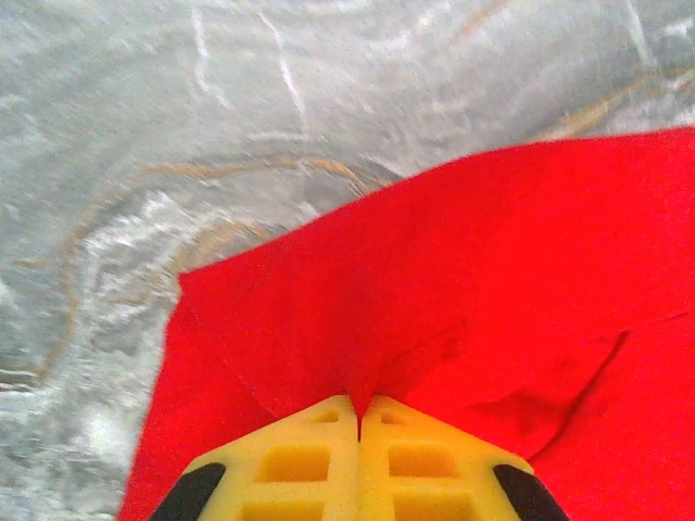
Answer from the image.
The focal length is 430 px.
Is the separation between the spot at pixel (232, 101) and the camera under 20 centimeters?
yes
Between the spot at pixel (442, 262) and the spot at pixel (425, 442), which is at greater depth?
the spot at pixel (442, 262)
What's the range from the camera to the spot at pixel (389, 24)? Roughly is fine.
13 centimeters
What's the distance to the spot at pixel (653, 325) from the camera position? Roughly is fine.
12 centimeters
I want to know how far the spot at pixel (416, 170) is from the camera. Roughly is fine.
13 centimeters
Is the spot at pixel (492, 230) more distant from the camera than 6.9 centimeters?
yes
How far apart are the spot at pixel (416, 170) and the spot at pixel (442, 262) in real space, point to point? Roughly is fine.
3 centimeters
